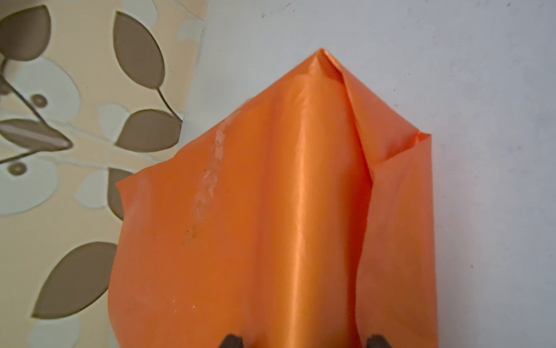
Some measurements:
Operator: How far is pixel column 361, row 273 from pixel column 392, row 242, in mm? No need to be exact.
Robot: Approximately 22 mm.
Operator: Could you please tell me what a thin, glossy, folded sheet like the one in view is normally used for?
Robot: A sheet like this is normally used for wrapping or covering things.
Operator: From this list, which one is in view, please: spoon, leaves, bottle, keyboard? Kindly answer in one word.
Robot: Leaves
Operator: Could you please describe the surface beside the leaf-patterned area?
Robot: A plain, pale greyish-white surface
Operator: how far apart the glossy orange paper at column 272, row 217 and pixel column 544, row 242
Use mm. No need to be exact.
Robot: Roughly 94 mm.
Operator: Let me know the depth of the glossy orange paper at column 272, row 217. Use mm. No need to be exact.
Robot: Approximately 97 mm.
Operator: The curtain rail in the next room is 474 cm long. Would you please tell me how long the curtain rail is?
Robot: 474 cm
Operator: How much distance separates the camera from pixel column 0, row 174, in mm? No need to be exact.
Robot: 411 mm from the camera.
